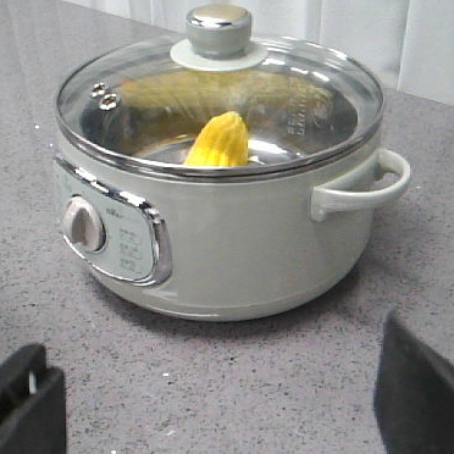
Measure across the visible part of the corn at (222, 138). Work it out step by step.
Real size ≈ 4.1 cm
Edges: (197, 138), (247, 138)
Apparent size = 247 - 197 = 50 px
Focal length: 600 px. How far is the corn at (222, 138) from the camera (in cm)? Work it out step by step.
Depth = focal length * real size / apparent size = 600 * 4.1 / 50 = 49.2 cm
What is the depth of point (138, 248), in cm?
38.1
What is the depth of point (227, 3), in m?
0.873
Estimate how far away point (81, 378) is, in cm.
40.3
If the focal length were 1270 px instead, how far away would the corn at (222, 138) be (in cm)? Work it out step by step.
Depth = focal length * real size / apparent size = 1270 * 4.1 / 50 = 104.1 cm
